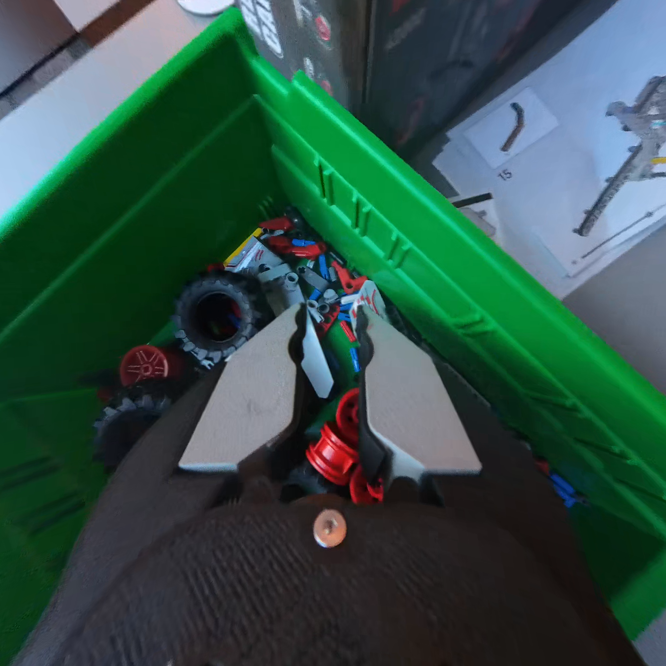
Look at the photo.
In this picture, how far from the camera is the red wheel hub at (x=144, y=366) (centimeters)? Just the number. 18.1
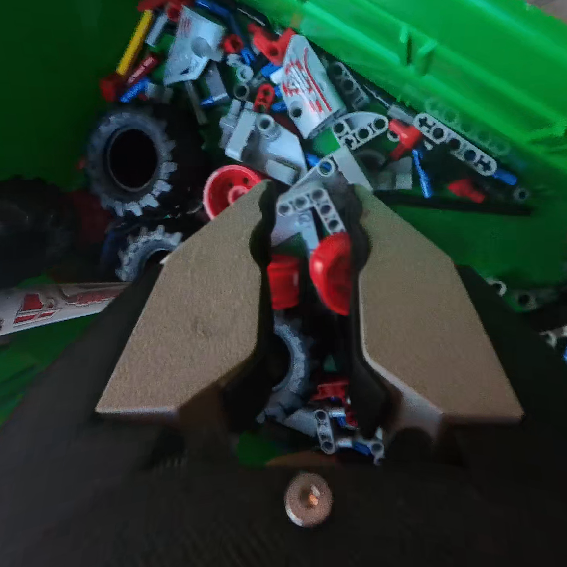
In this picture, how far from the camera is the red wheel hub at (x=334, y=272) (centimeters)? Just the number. 13.8
